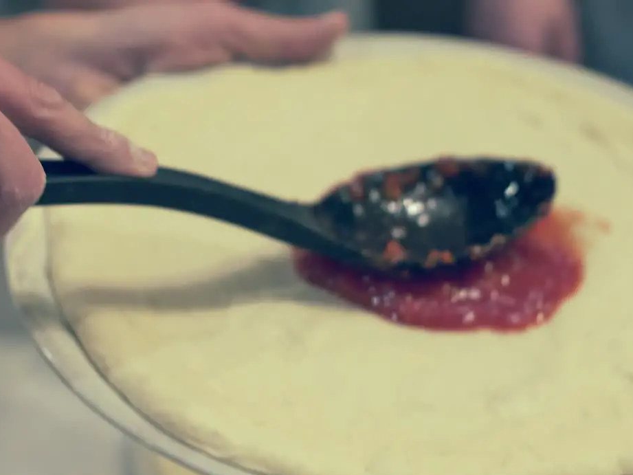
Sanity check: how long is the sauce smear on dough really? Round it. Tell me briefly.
Somewhere around 12 centimeters.
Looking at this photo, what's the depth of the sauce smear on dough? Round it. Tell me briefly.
Estimated at 52 centimeters.
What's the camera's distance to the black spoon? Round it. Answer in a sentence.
Its depth is about 53 centimeters.
